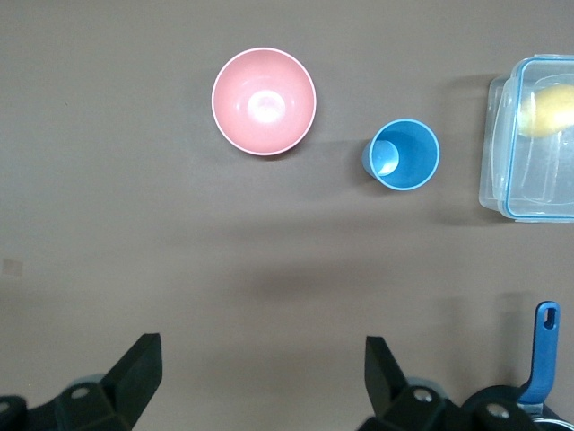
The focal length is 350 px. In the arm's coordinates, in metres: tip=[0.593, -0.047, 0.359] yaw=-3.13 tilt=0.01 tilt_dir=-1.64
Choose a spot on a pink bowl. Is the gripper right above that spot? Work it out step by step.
Pink bowl: at (264, 98)
Where the gripper would land: (279, 232)
Error right in the image ≈ -0.017 m
Error up in the image ≈ 0.193 m
Image right, in the arm's axes = (cos(yaw), sin(yaw)) = (cos(-3.13), sin(-3.13)) = (-1.000, -0.012)
Image up, in the arm's axes = (-sin(yaw), cos(yaw)) = (0.012, -1.000)
Move = error right · image right + error up · image up = -0.017 · (-1.000, -0.012) + 0.193 · (0.012, -1.000) = (0.019, -0.193) m
New position = tip + move = (0.593, -0.047) + (0.019, -0.193) = (0.612, -0.240) m
Length of the move = √(0.019² + (-0.193)²) = 0.194 m
Lined up (within 0.02 m)? 0.194 ≥ 0.02, so no
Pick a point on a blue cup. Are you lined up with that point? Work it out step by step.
Blue cup: at (401, 156)
Where the gripper would land: (279, 232)
Error right in the image ≈ 0.178 m
Error up in the image ≈ 0.109 m
Image right, in the arm's axes = (cos(yaw), sin(yaw)) = (cos(-3.13), sin(-3.13)) = (-1.000, -0.012)
Image up, in the arm's axes = (-sin(yaw), cos(yaw)) = (0.012, -1.000)
Move = error right · image right + error up · image up = 0.178 · (-1.000, -0.012) + 0.109 · (0.012, -1.000) = (-0.177, -0.111) m
New position = tip + move = (0.593, -0.047) + (-0.177, -0.111) = (0.416, -0.158) m
Length of the move = √((-0.177)² + (-0.111)²) = 0.209 m
Lined up (within 0.02 m)? 0.209 ≥ 0.02, so no
